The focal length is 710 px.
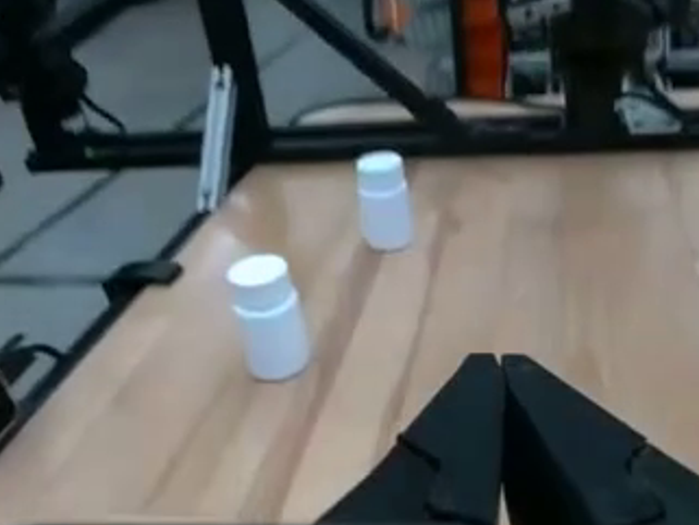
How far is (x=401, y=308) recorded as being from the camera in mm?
497

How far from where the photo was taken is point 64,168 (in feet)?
2.828

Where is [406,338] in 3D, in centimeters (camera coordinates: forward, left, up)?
(46.5, -3.9, -5.0)

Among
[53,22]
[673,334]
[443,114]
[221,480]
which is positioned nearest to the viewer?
[221,480]

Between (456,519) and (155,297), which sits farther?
(155,297)

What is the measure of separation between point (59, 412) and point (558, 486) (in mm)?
441

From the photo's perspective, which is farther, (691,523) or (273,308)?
(273,308)

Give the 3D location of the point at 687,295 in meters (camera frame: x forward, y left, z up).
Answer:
(0.457, -0.230, -0.022)

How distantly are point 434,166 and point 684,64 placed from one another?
1.771m

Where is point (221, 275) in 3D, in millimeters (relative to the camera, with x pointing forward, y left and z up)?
(578, 101, -10)

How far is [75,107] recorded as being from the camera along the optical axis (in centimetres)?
83.3

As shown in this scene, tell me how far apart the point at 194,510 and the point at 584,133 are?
0.507 meters

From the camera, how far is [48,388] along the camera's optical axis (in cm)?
48.2

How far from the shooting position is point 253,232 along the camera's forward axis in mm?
641

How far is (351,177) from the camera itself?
2.350ft

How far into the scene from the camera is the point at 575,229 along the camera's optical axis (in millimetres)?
557

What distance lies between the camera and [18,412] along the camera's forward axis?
44.8 cm

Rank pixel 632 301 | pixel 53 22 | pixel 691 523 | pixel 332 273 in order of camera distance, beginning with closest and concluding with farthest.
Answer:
1. pixel 691 523
2. pixel 632 301
3. pixel 332 273
4. pixel 53 22

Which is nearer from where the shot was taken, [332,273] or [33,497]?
[33,497]

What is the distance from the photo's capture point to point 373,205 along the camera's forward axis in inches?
21.98

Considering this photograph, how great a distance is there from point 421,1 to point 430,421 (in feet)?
9.439

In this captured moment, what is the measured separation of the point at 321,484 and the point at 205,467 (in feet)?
0.225

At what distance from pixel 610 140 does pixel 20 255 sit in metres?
2.327
